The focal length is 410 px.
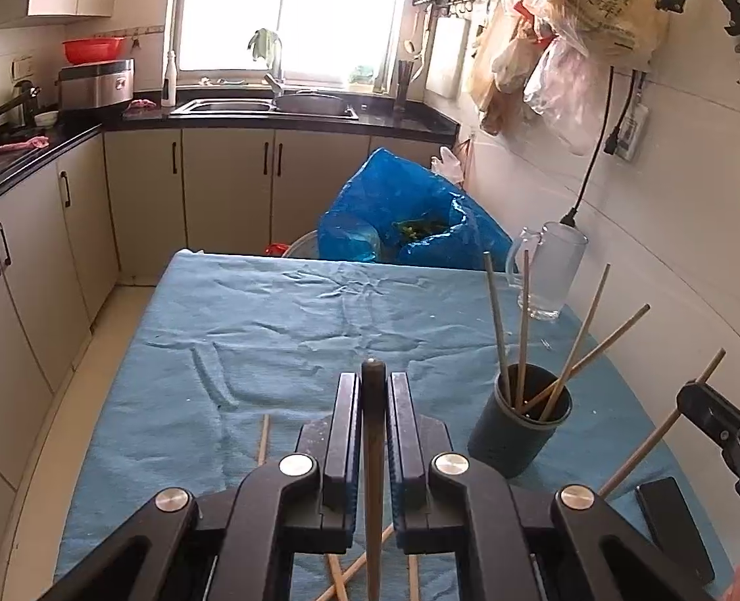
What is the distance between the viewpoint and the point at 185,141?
52.88 inches

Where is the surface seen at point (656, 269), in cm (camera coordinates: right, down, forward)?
(50.9, -4.8, 58.5)

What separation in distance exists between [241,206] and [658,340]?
4.847 ft

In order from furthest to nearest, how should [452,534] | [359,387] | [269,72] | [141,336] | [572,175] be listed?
[269,72], [572,175], [141,336], [359,387], [452,534]

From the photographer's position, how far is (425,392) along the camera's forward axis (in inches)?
18.76

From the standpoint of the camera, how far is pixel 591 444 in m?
0.425

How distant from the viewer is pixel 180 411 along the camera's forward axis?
0.388 m

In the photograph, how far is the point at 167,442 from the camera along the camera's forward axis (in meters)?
0.353

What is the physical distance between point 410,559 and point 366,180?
756mm

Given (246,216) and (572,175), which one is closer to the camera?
(572,175)

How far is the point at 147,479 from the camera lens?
0.312 meters

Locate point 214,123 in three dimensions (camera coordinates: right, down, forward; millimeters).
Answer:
(-584, -654, 1329)

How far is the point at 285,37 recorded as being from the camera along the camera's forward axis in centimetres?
170.3

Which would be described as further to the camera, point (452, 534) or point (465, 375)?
point (465, 375)

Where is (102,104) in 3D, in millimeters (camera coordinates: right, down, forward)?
(-1024, -732, 1155)

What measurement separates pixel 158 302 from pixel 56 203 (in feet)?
3.000

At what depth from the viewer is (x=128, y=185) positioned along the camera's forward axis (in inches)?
55.00

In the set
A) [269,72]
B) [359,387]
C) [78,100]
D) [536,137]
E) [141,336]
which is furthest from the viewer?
[269,72]

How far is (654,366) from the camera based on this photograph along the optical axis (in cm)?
57.9

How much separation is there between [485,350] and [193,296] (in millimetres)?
426

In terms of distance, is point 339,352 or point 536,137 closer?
point 339,352

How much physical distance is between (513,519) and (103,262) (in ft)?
5.934

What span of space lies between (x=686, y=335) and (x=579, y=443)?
0.301 metres
